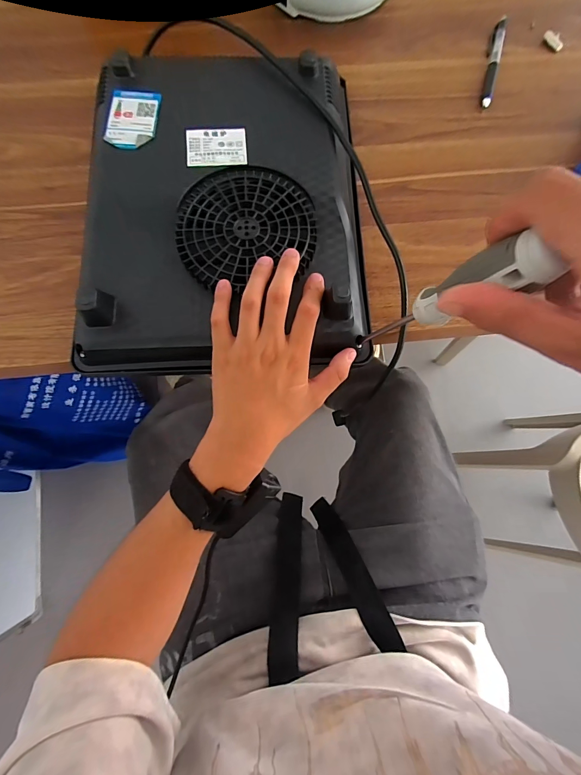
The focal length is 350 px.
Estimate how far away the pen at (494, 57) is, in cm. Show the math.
Edge pixels: (502, 18), (482, 110)
True span across the line of sight ≈ 11.5 cm
Span in the image = √((502 - 482)² + (110 - 18)²) = 94 px
Distance = focal length · true span / span in the image = 350 · 11.5 / 94 = 42.8 cm
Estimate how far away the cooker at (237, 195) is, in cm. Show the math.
Edge pixels: (203, 57), (203, 374)
True span across the line of sight ≈ 30.3 cm
Span in the image = 374 - 57 = 317 px
Distance = focal length · true span / span in the image = 350 · 30.3 / 317 = 33.5 cm
